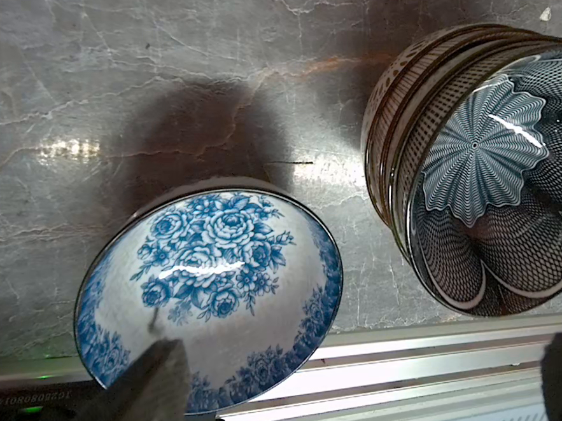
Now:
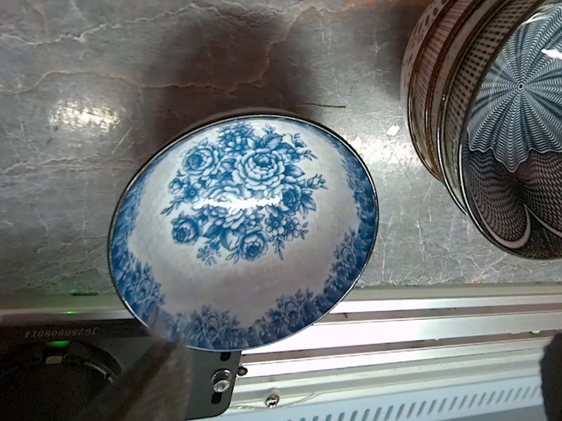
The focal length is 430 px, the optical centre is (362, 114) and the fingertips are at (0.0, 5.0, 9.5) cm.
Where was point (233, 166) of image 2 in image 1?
[203, 227]
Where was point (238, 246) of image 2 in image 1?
[210, 304]
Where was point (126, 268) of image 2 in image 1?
[93, 340]
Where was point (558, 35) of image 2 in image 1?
[506, 98]
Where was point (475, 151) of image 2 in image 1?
[432, 210]
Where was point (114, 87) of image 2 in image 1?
[82, 159]
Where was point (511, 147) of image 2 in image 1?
[468, 202]
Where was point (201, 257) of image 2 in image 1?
[172, 317]
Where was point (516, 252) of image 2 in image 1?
[470, 312]
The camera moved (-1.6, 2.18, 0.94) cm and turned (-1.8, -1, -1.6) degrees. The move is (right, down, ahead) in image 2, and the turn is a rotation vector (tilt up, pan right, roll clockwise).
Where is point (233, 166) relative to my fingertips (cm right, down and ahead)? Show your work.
Match in image 1: (203, 227)
Lens distortion: small, but non-square pixels can throw off triangulation
Depth by eye ≈ 22.5 cm
Right of the camera = (x - centre x) * depth / focal length = (233 - 362) * 22.5 / 430 = -6.8 cm
Down from the camera = (y - centre y) * depth / focal length = (166 - 114) * 22.5 / 430 = 2.7 cm
Offset = (right, down, depth) - fingertips = (-6.8, 2.7, 22.5) - (0.0, 5.0, 9.5) = (-6.8, -2.3, 13.0) cm
Would the fingertips close on that exact spot? no
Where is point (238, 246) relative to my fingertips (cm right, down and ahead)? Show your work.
Match in image 1: (210, 304)
Lens distortion: small, but non-square pixels can throw off triangulation
Depth by eye ≈ 23.6 cm
Right of the camera ≈ -6.8 cm
Down from the camera ≈ 6.8 cm
Offset = (right, down, depth) - fingertips = (-6.8, 6.8, 23.6) - (0.0, 5.0, 9.5) = (-6.8, 1.8, 14.1) cm
Would the fingertips close on that exact spot? no
